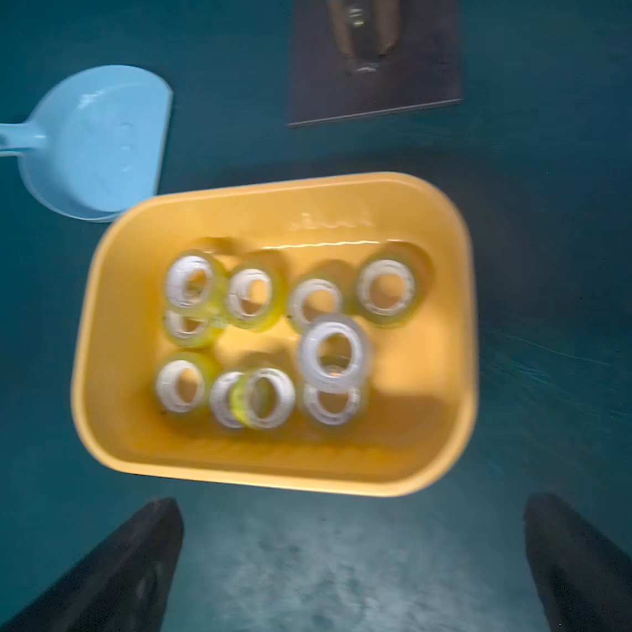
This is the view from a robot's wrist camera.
Side offset from my fingertips to the yellow storage box @ (90,367), in millimetres? Number only. Positive means right.
Answer:
-168
Compute the distance along the gripper's forward axis from the finger tips to the yellow storage box @ (90,367). Give it in millimetres. Number only.
Answer:
143
